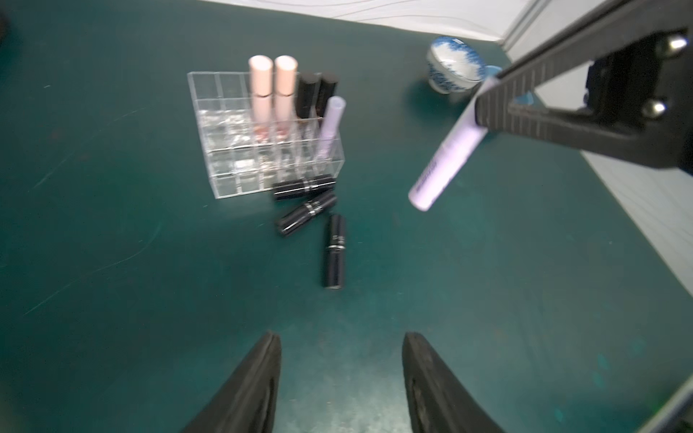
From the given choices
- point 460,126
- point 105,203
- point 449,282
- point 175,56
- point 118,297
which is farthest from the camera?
point 175,56

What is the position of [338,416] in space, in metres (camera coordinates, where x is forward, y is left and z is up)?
(0.215, 0.003, -0.172)

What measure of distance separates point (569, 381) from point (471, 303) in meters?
0.14

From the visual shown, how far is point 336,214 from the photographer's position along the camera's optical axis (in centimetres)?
28.0

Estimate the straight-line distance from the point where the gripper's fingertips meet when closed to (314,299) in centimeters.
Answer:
16.1

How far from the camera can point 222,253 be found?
0.801 feet

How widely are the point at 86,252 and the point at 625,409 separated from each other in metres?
0.61

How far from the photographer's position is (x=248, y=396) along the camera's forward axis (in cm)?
6.8

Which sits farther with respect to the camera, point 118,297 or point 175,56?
point 175,56

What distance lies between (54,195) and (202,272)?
0.493 ft

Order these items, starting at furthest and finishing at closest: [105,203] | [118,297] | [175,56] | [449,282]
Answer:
1. [175,56]
2. [449,282]
3. [105,203]
4. [118,297]

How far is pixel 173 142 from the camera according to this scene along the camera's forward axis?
0.913 ft

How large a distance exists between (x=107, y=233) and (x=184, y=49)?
25.9cm

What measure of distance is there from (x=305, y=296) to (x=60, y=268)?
0.685 ft

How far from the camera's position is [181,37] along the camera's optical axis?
1.141 ft

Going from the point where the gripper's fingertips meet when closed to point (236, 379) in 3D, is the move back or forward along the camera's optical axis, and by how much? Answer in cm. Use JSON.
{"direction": "back", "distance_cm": 2.6}

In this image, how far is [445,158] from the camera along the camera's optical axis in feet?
0.48

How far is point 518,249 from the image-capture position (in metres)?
0.36

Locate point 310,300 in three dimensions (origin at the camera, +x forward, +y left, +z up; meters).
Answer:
(0.249, 0.032, -0.087)

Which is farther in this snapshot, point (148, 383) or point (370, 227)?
point (370, 227)

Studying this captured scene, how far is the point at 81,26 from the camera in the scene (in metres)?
0.31

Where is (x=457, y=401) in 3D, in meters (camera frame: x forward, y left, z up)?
(0.062, -0.030, -0.046)

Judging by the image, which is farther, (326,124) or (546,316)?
(546,316)

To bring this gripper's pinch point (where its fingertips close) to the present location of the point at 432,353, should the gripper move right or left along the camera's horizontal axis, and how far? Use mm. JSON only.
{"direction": "right", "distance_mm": 30}

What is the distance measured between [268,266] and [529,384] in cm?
31.9

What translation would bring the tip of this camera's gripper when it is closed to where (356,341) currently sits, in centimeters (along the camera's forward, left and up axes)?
(14.9, -1.4, -7.4)

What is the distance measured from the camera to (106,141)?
0.846ft
